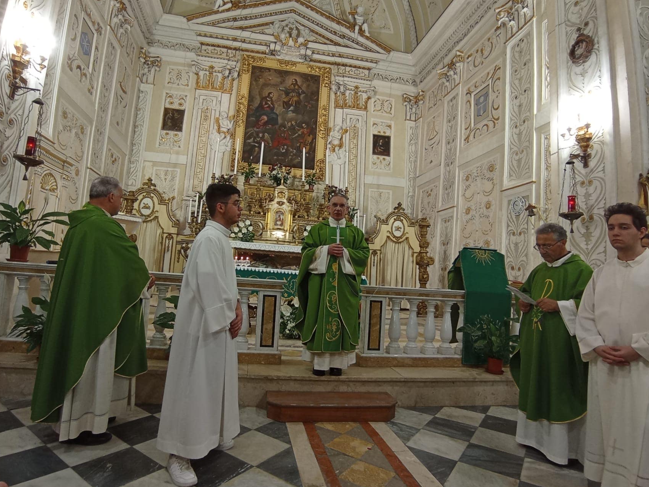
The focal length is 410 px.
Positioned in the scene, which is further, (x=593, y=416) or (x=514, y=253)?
(x=514, y=253)

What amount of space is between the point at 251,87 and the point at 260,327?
827cm

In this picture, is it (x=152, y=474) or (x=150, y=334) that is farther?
(x=150, y=334)

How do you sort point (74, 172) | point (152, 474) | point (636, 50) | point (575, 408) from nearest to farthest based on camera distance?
1. point (152, 474)
2. point (575, 408)
3. point (636, 50)
4. point (74, 172)

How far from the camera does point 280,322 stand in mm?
5161

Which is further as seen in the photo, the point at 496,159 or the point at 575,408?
the point at 496,159

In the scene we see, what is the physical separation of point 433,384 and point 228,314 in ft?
7.15

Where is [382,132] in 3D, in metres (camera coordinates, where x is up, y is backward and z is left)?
(3.02, -11.13, -1.58)

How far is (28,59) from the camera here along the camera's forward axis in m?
4.42

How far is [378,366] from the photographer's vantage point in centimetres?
399

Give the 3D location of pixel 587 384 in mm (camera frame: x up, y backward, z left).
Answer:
(-927, -2688, -1730)

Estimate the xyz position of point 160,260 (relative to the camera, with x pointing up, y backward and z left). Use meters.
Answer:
(-0.35, -8.62, 3.48)

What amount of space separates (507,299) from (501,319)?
0.21 metres

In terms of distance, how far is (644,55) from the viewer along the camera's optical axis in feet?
15.4

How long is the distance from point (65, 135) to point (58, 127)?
339 millimetres

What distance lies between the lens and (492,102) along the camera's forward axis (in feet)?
26.1

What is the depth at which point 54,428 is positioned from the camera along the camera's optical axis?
2529 millimetres

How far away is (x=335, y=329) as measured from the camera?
355 cm

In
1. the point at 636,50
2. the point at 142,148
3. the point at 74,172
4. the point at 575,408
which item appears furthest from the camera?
the point at 142,148

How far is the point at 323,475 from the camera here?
7.54ft

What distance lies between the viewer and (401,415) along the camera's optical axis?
3.34 m

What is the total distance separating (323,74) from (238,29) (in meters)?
2.42

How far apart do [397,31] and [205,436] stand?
11.8m
